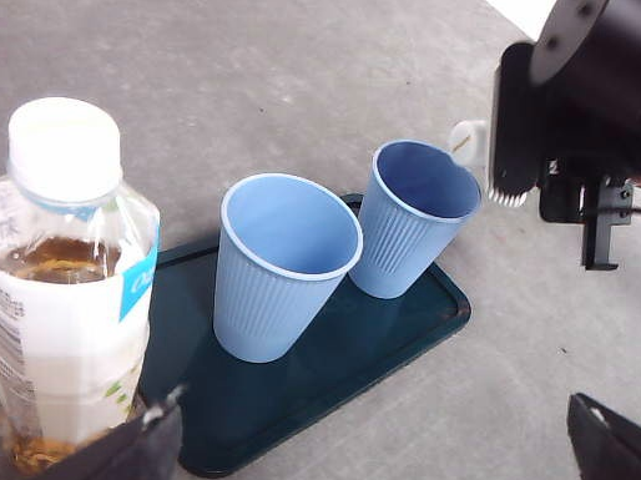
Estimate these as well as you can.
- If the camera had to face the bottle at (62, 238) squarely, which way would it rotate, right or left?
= left
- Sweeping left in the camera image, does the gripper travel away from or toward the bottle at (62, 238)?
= toward
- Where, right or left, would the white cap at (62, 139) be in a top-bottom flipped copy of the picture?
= left
